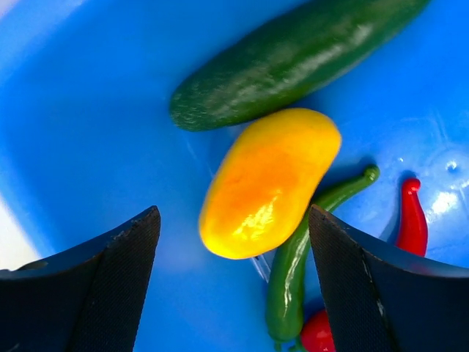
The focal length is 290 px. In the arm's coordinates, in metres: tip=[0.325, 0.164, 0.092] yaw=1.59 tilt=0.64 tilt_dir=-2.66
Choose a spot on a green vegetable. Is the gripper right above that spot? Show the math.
Green vegetable: pixel (311, 44)
Where the gripper would land: (246, 190)
Error right in the image ≈ 0.033 m
Error up in the image ≈ 0.080 m
Image right, in the arm's axes = (cos(yaw), sin(yaw)) = (cos(1.59), sin(1.59)) = (-0.019, 1.000)
Image up, in the arm's axes = (-sin(yaw), cos(yaw)) = (-1.000, -0.019)
Move = error right × image right + error up × image up = 0.033 × (-0.019, 1.000) + 0.080 × (-1.000, -0.019) = (-0.081, 0.031) m
Target = tip + move = (0.325, 0.164) + (-0.081, 0.031) = (0.244, 0.195) m
Length of the move = √((-0.081)² + 0.031²) = 0.087 m
Lined up (within 0.02 m)? 0.087 ≥ 0.02, so no
